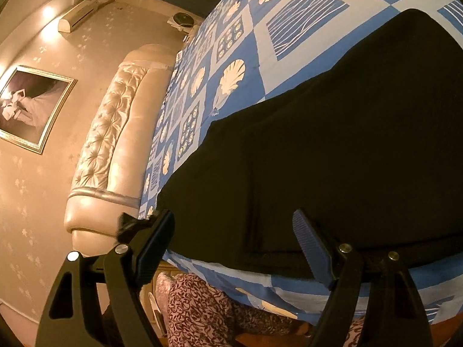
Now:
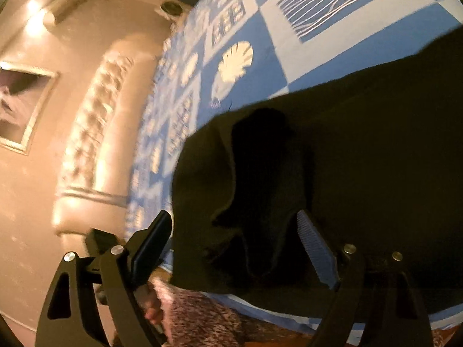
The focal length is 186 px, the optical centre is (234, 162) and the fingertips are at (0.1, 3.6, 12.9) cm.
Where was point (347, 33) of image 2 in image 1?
[310, 49]
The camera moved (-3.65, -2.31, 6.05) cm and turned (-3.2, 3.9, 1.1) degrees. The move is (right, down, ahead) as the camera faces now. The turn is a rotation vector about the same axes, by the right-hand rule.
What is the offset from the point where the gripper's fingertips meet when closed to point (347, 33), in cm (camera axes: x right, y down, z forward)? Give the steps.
Match in image 1: (310, 49)
Lens distortion: too large to triangulate
Depth by eye ≈ 13.4 cm
Right of the camera ≈ 12.1 cm
Down from the camera ≈ -13.8 cm
From the fingertips = (right, down, depth) - fingertips = (12.1, -13.8, 13.4) - (0.1, 3.6, 12.9) = (12.0, -17.4, 0.5) cm
If I closed now, would that point be between the fingertips? no
